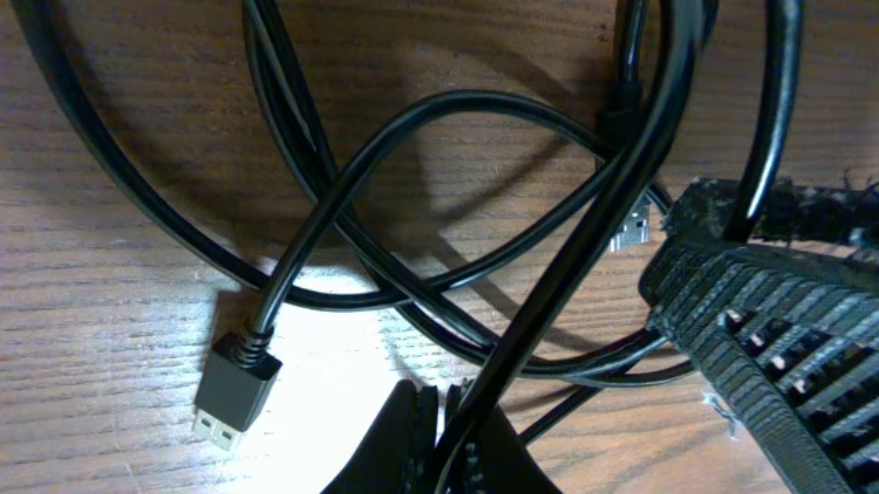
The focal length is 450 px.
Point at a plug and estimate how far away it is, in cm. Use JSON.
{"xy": [234, 386], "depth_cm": 10.5}
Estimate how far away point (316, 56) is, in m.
0.089
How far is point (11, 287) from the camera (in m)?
0.090
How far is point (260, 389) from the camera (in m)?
0.105
